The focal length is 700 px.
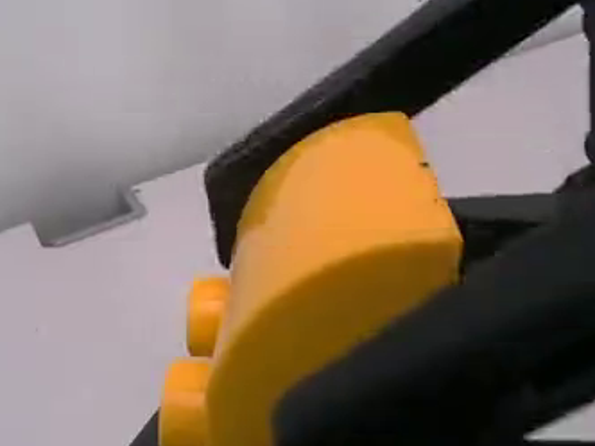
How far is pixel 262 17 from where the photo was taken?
0.463 m

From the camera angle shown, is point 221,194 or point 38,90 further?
point 38,90

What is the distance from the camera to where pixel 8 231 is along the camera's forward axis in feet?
1.404

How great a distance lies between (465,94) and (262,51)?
0.177 m

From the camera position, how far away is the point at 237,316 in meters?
0.061

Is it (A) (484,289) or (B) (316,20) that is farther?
(B) (316,20)

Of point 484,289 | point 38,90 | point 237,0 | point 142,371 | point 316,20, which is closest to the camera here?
point 484,289

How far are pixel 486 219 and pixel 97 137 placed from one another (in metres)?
0.392

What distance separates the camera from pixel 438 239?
0.057m

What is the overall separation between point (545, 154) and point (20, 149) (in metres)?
0.355

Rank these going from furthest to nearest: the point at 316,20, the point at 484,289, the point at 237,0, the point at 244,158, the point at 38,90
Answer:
1. the point at 316,20
2. the point at 237,0
3. the point at 38,90
4. the point at 244,158
5. the point at 484,289

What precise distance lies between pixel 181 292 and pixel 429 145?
0.215 metres

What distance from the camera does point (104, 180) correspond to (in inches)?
18.63

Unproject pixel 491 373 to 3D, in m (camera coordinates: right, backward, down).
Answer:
(0.012, -0.045, 0.010)

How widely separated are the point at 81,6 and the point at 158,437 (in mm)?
366

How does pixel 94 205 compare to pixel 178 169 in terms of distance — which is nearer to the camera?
pixel 94 205

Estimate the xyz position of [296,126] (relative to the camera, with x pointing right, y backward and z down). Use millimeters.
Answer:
(0, -83, -12)

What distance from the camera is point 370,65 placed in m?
0.086

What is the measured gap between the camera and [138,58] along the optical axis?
1.420 feet

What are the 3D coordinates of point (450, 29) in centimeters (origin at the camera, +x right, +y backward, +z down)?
(1.9, -8.5, -2.4)

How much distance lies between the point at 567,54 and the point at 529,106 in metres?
0.100

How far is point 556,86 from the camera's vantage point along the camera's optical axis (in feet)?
1.861

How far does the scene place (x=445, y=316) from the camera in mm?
48
